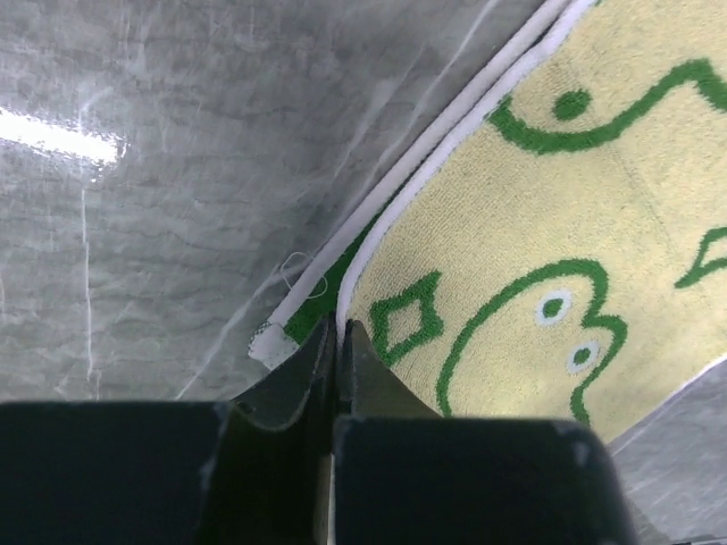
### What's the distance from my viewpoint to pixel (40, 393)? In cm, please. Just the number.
15.4

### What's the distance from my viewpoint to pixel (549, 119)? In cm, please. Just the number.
16.0

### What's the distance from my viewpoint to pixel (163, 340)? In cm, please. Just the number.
15.8

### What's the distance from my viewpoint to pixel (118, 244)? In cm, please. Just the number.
13.6

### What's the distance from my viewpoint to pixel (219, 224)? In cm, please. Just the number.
14.3

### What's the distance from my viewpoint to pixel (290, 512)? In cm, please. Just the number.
6.2

